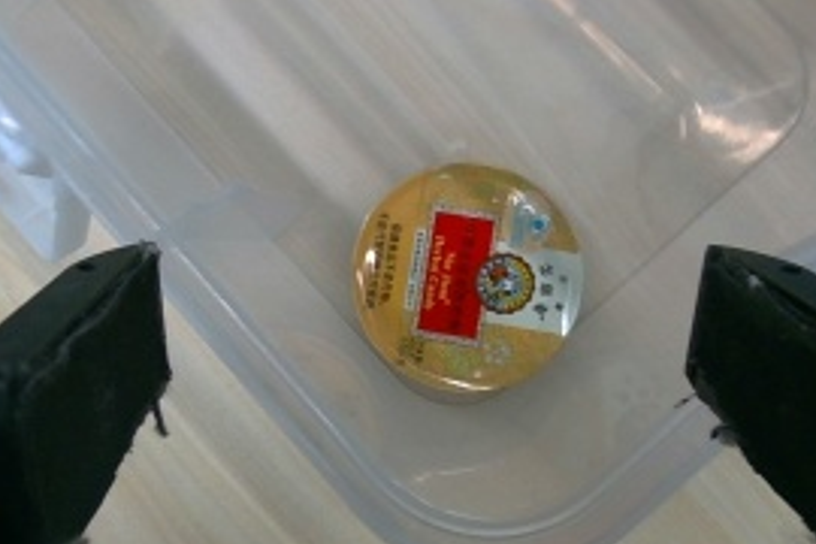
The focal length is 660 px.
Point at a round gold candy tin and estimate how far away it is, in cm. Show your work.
Location: (466, 252)
Opposite edges: (384, 198), (546, 361)
Size in the image = √((546 − 384)² + (361 − 198)²) = 230 px
Physical size ≈ 6.8 cm
Depth = focal length × physical size / size in the image = 660 × 6.8 / 230 = 19.5 cm
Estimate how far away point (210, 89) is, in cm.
22.7
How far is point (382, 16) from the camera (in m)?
0.224
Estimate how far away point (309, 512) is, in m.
0.224
